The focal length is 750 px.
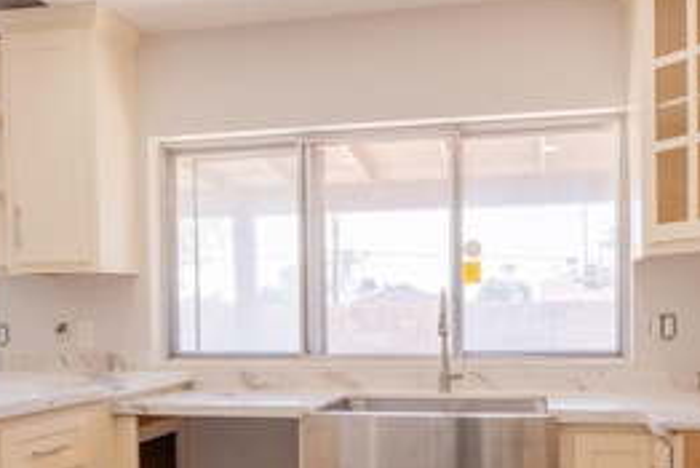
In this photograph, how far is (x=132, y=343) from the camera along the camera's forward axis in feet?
10.6

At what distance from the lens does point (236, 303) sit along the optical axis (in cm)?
329

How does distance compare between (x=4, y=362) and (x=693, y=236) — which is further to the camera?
(x=4, y=362)

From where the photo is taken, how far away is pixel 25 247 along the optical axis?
304 centimetres

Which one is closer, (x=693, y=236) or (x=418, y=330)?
(x=693, y=236)

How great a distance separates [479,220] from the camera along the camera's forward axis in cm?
310

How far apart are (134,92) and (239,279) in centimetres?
90

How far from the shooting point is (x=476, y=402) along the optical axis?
2.79 meters

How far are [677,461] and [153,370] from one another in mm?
2131

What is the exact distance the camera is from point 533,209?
3063 mm

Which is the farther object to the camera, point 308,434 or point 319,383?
point 319,383

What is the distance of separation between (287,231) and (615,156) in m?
1.37

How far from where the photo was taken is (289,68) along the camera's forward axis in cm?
322

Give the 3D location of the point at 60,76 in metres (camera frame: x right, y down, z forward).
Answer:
(-1.14, -0.59, 3.07)

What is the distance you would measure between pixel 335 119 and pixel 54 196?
1160mm

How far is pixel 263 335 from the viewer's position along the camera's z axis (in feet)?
10.6

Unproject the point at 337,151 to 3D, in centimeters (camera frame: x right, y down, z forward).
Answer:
(-5, -33, 326)

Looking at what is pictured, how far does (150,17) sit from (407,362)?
68.0 inches

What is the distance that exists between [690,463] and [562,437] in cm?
41

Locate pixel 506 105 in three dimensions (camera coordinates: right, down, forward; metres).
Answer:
(0.60, -0.47, 3.01)

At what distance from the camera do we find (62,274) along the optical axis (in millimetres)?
3151
